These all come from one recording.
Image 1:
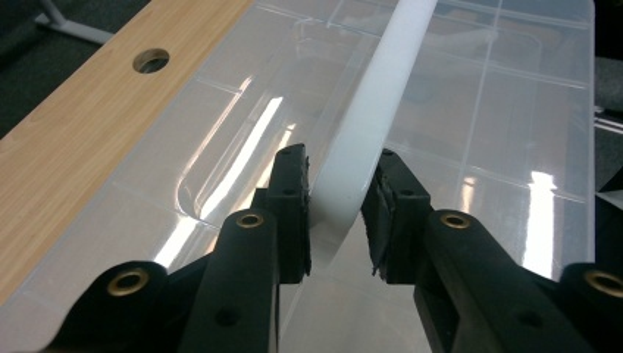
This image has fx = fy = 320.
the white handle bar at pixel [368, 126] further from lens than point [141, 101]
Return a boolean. false
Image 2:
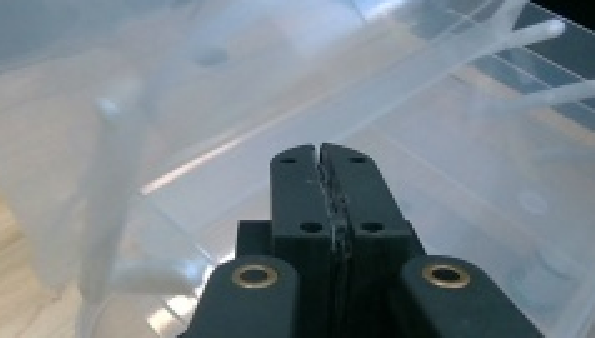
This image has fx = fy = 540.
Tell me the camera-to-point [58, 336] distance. About 12.2 inches from the camera.
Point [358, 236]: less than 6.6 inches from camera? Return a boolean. true
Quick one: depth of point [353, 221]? Estimated at 3.4 inches.
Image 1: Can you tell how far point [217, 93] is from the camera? About 15.5 inches.
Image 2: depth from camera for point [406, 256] Roughly 3.3 inches from the viewpoint.
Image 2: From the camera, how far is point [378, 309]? It's about 3.4 inches away.
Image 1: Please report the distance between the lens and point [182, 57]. About 16.9 inches.
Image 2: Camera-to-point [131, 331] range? Maybe 12.2 inches.
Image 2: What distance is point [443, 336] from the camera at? It's 2.5 inches away.
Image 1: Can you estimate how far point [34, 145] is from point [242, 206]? 10.3 inches or so.
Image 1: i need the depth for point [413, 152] It's 13.2 inches away.
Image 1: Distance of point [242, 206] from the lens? Approximately 12.5 inches.
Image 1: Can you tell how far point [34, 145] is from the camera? It's about 14.3 inches away.
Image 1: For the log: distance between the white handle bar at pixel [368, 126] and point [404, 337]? It's about 8.8 inches.
